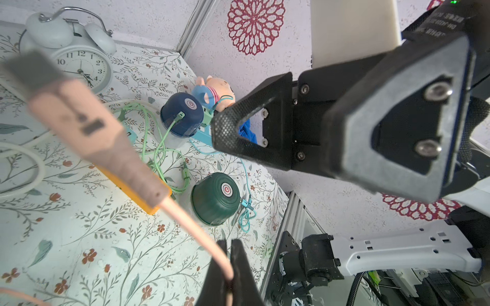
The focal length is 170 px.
1. Holding the gripper in place, would the dark green grinder need a rightward shift to come in line with it?
Yes.
2. Is the alarm clock farther right than the robot hand?
No.
3. Does moving the gripper forward 14 cm result in the fingertips passing the alarm clock?
No.
4. Which direction on screen, down or up, brings the alarm clock to the dark green grinder?
Down.
